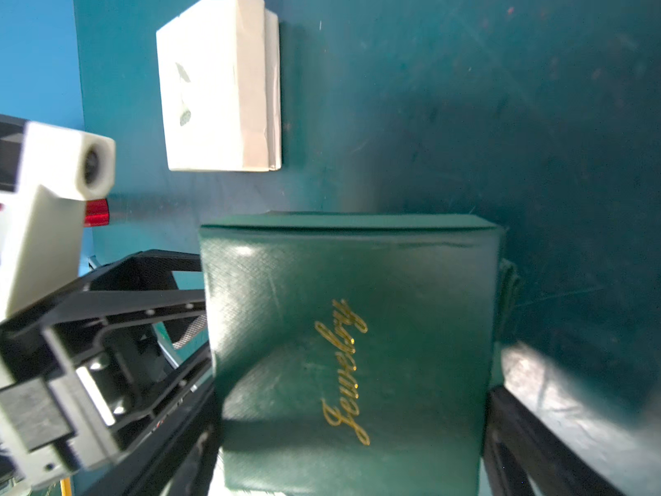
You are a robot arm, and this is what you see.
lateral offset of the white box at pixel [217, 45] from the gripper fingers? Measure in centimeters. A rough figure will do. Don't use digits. left seven centimetres
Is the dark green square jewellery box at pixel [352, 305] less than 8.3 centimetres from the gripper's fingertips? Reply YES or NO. YES
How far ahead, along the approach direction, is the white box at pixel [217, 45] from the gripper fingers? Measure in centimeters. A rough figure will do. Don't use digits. twelve centimetres
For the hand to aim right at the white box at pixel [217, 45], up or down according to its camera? up
